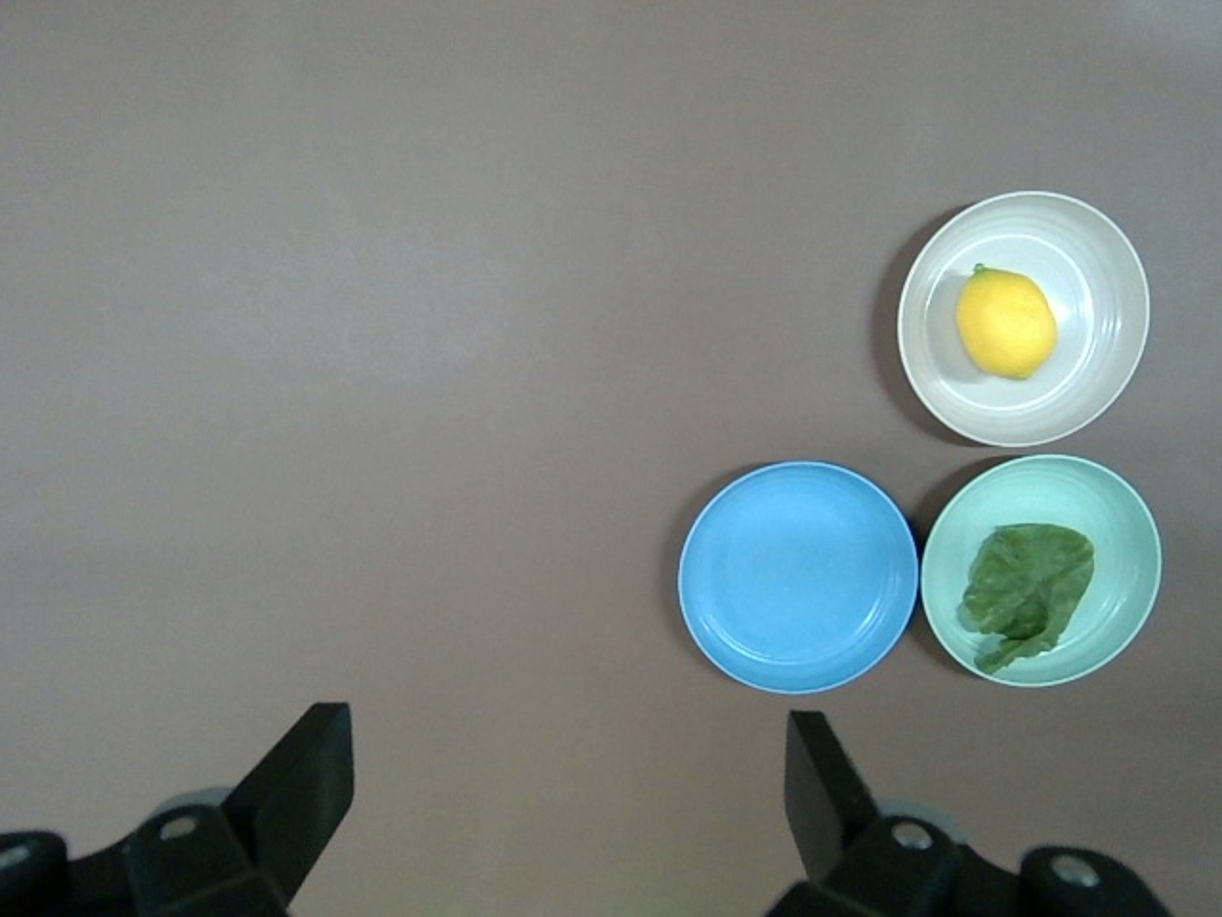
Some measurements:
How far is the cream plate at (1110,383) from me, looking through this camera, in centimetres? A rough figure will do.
Somewhere near 59 centimetres.
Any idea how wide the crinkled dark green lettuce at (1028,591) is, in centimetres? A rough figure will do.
That'd be about 9 centimetres.
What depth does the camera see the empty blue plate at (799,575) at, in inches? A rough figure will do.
The camera is 25 inches from the empty blue plate at (799,575).
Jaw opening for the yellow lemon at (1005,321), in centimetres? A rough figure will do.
Probably around 7 centimetres.
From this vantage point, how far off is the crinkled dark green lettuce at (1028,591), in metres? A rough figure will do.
Close to 0.62 metres.
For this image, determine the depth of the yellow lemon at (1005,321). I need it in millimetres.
544 millimetres or so.
